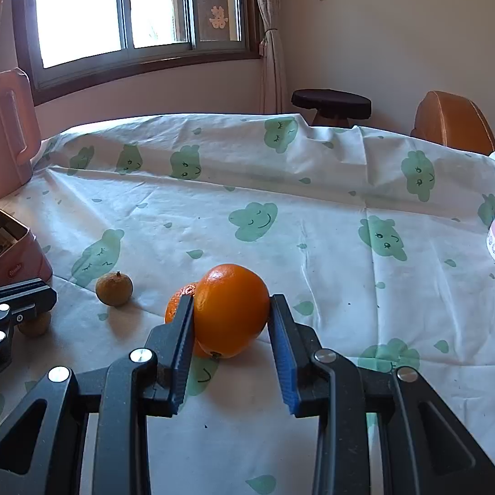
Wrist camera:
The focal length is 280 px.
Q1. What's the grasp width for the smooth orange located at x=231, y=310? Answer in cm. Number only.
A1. 3.0

